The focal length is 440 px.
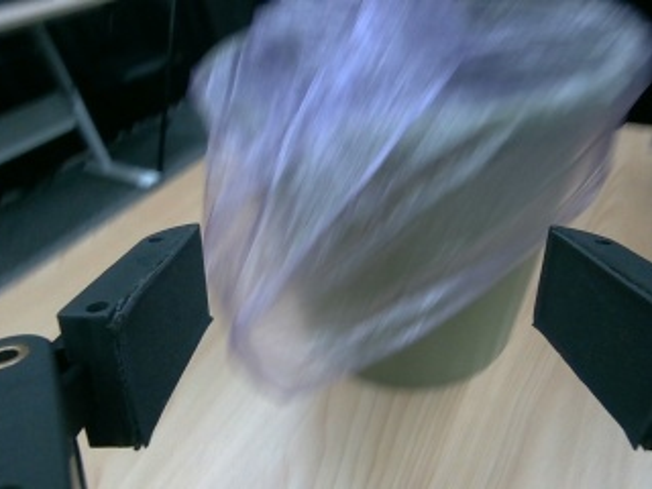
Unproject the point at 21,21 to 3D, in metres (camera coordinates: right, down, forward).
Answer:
(-0.914, -0.671, 1.341)

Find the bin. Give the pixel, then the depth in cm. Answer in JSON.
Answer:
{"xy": [459, 341], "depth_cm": 25.8}

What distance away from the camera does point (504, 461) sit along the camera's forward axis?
0.820 ft

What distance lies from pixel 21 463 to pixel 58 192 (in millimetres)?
2246

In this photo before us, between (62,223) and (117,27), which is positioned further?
(117,27)

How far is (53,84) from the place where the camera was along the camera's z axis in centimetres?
190.7

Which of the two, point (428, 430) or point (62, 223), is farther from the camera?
point (62, 223)

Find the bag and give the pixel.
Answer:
(414, 174)

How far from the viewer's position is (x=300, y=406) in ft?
0.968

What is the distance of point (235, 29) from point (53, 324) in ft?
4.421

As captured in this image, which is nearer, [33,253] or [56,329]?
[56,329]

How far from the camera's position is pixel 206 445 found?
11.15 inches

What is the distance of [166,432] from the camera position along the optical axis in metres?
0.293

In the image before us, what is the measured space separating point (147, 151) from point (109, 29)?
0.570 m

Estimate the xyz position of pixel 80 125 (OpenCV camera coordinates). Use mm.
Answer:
(-1065, -518, 1937)

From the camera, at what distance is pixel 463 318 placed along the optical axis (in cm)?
24.1

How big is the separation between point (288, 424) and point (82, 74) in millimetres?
2130

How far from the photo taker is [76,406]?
0.067 metres

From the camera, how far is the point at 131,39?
2.136 metres
